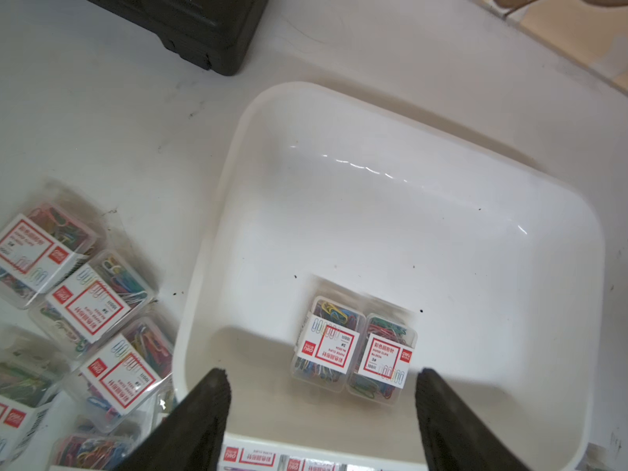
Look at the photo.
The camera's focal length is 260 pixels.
Q: Answer this for the image: the surface at x=535, y=48 closer to the camera than the surface at x=289, y=85? Write 1 for yes and 0 for no.
A: 0
Q: What's the distance from my viewpoint to the surface at x=294, y=389?
A: Roughly 23.4cm.
Q: If you measured from the camera, would the surface at x=475, y=433 or the surface at x=277, y=283 be closer?
A: The surface at x=475, y=433, I think.
Q: In this picture, how far from the camera is the surface at x=322, y=402?
A: It's about 23.2cm away.
Q: How far back from the lens is the surface at x=146, y=398?
A: The depth is 21.4cm.
Q: What is the distance between the surface at x=322, y=402 and the surface at x=277, y=283, measured point to point?
A: ~10.6cm
